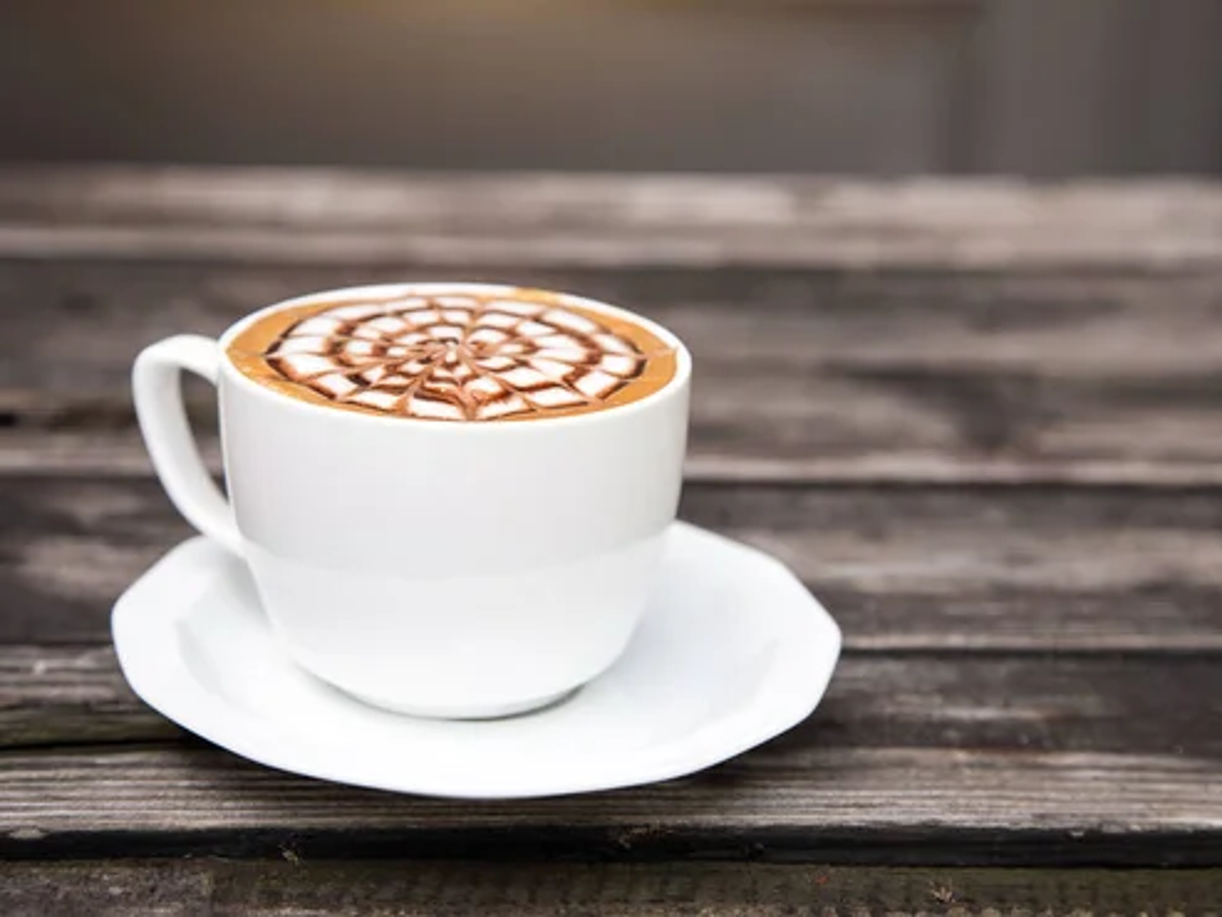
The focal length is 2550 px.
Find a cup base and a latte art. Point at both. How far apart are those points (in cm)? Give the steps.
Cup base: pixel (464, 707), depth ~ 52.4 cm
Latte art: pixel (457, 353), depth ~ 53.0 cm
Offset across the image ~ 7.3 cm
Depth offset = 53.0 - 52.4 = 0.6 cm
Straight-line distance = sqrt(offset across the image**2 + depth offset**2) = sqrt(7.3**2 + 0.6**2) = 7.3 cm
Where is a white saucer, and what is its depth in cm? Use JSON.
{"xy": [586, 742], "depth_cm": 52.6}
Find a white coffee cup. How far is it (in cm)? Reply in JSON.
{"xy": [427, 526], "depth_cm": 50.5}
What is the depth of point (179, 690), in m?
0.52
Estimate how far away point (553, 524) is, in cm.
51.1
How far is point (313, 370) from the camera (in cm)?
52.0
